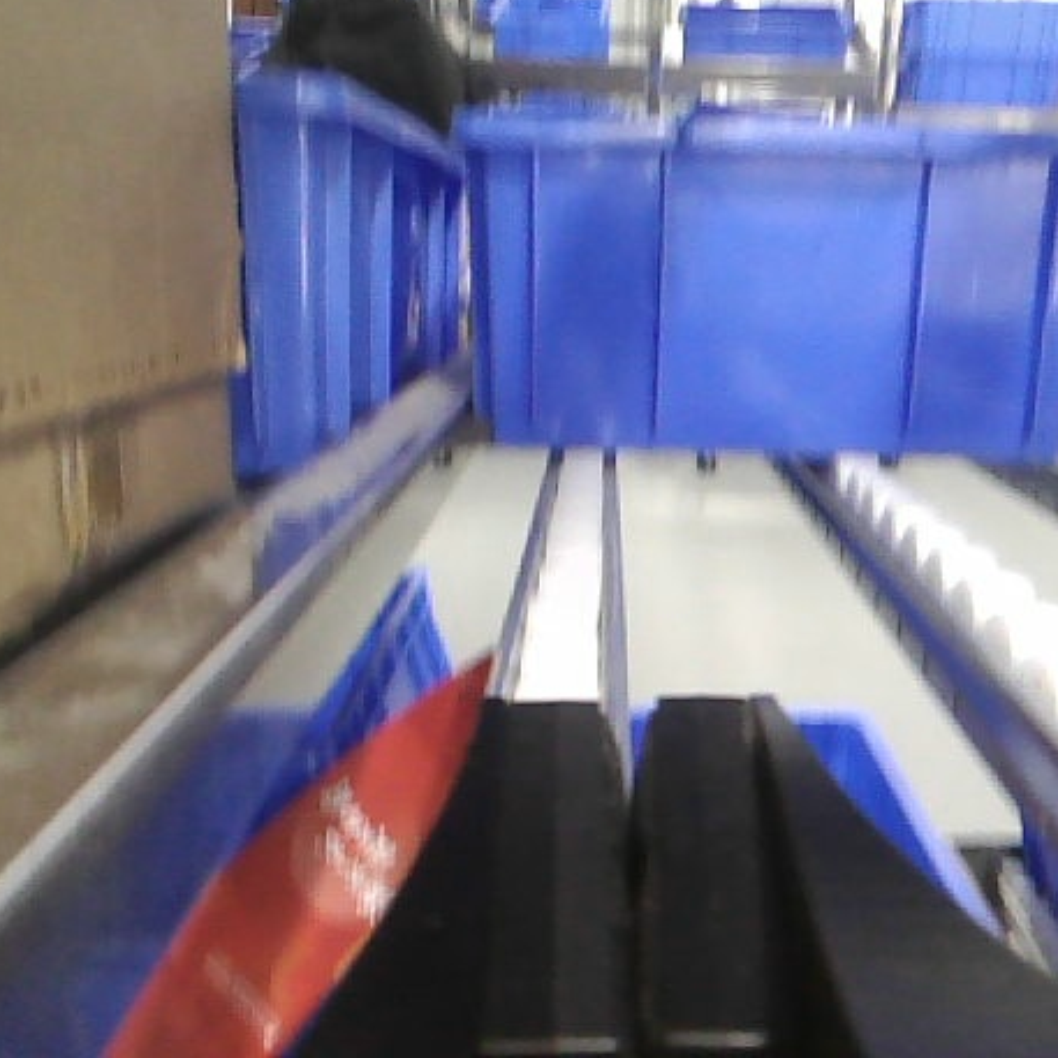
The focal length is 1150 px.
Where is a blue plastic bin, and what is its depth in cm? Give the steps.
Position in the image: (876, 283)
Endpoints: (879, 450), (898, 127)
Apparent span = √((898 − 879)² + (450 − 127)²) = 324 px
Actual span ≈ 16.8 cm
Depth = focal length × actual span ÷ apparent span = 1150 × 16.8 ÷ 324 = 59.6 cm
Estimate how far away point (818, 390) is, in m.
0.619
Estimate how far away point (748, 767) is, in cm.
10.3
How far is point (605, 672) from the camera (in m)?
0.323
